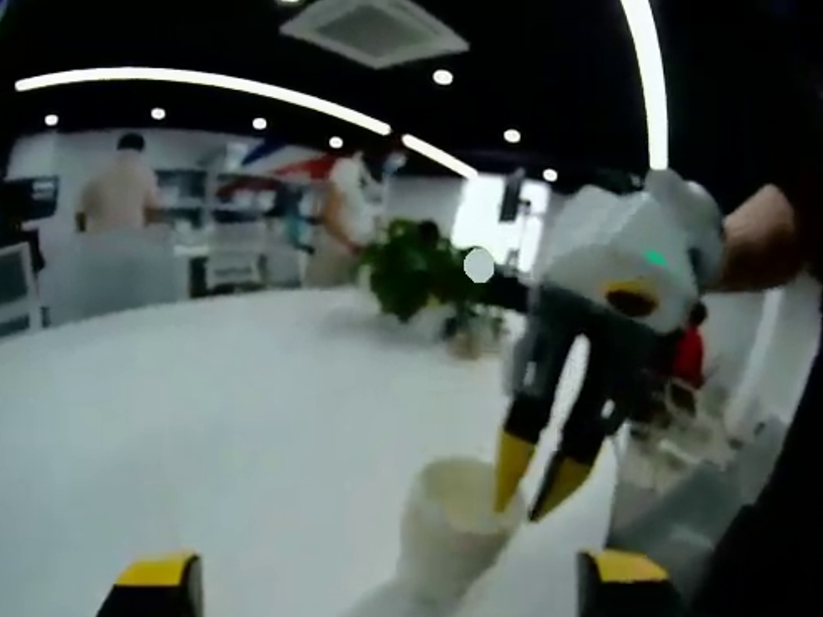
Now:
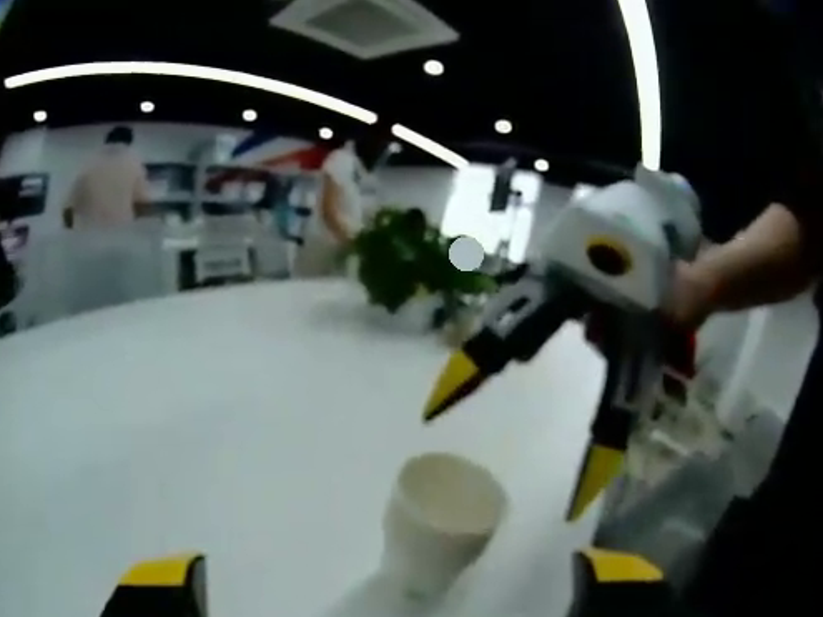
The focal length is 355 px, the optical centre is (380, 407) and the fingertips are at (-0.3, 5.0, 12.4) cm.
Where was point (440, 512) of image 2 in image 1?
[459, 512]
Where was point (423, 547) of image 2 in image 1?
[436, 555]
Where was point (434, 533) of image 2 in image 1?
[453, 535]
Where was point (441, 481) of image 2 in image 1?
[460, 482]
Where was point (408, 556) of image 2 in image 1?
[422, 563]
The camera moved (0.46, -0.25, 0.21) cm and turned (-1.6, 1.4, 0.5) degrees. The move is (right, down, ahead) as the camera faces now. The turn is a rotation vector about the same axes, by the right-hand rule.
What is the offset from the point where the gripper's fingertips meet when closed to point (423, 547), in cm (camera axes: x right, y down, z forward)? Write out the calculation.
Same point in image 1: (436, 555)
Lens distortion: small
With the camera's turn undone = (436, 555) rotated by (1.6, -1.4, -0.5) degrees = (428, 543)
Shift in x = 428 - 423 = 5 px, too small to triangulate
Depth: about 19.5 cm
Right of the camera: about 2.5 cm
Down from the camera: about 8.2 cm
From the fingertips = (right, down, depth) - fingertips = (2.5, 8.2, 19.5) - (-0.3, 5.0, 12.4) = (2.8, 3.2, 7.1) cm
Between the fingers? no
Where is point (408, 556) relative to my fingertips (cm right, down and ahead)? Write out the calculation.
Same point in image 1: (422, 563)
Lens distortion: small
With the camera's turn undone = (422, 563) rotated by (1.6, -1.4, -0.5) degrees = (414, 551)
Shift in x = 414 - 408 = 6 px, too small to triangulate
Depth: about 20.7 cm
Right of the camera: about 1.7 cm
Down from the camera: about 9.3 cm
From the fingertips = (right, down, depth) - fingertips = (1.7, 9.3, 20.7) - (-0.3, 5.0, 12.4) = (2.0, 4.3, 8.3) cm
Between the fingers? no
